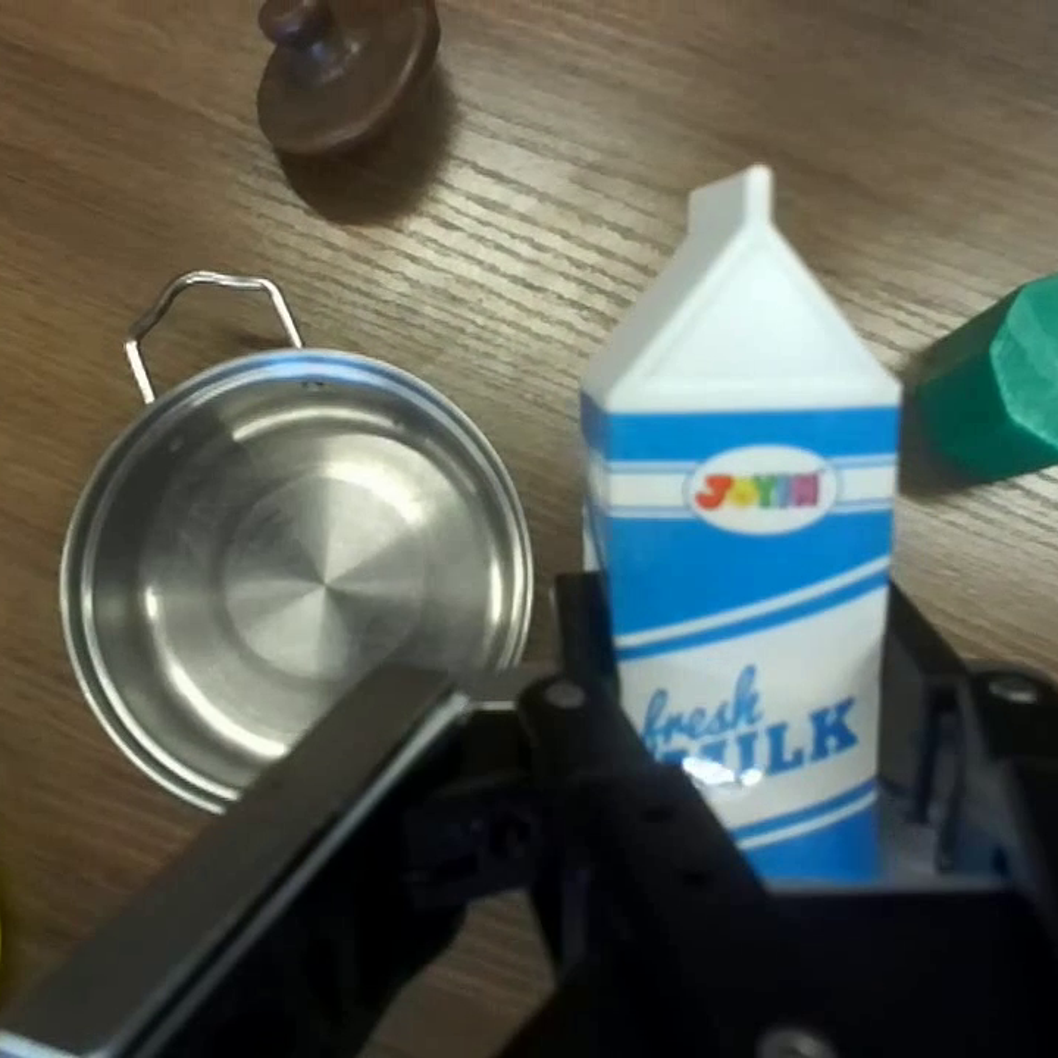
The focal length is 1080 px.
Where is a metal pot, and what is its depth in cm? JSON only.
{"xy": [297, 538], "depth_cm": 25.6}
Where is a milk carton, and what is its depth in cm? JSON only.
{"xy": [741, 398], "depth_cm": 14.7}
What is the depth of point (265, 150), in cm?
26.9
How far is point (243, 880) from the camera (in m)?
0.10
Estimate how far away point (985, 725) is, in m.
0.12
